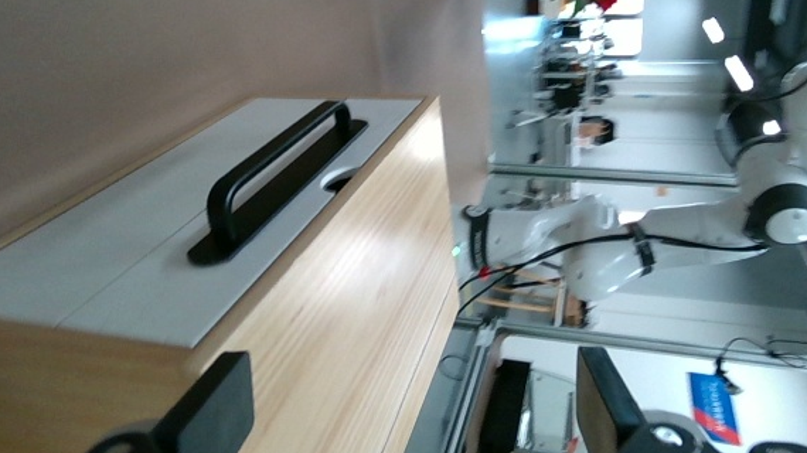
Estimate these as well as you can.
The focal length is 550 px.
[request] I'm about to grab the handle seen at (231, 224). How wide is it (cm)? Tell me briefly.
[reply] About 4.0 centimeters across.
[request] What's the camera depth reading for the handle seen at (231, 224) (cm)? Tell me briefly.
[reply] 31.6 centimeters or so.
